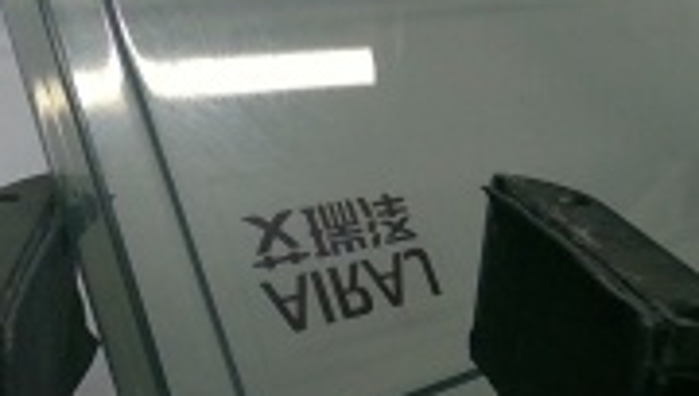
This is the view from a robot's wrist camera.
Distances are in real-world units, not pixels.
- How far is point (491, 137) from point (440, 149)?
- Approximately 14 millimetres.
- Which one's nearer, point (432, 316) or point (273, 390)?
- Point (273, 390).
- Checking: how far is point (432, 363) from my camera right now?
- Approximately 136 millimetres.
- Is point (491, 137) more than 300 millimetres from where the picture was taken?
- No.
